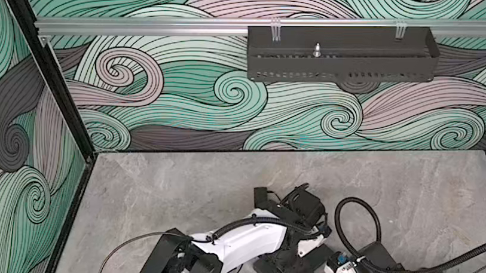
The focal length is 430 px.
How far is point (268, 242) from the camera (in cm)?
68.8
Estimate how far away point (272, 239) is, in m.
0.71
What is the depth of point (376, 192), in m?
1.16
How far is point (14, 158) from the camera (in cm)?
94.3
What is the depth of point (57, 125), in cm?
112.9
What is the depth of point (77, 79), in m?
1.11
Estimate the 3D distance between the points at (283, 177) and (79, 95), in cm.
58.5
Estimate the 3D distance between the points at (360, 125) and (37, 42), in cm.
83.3
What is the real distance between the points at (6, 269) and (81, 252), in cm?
15.9
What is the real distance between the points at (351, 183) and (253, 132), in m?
0.31
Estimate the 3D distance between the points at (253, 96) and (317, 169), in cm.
26.8
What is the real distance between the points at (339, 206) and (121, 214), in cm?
59.1
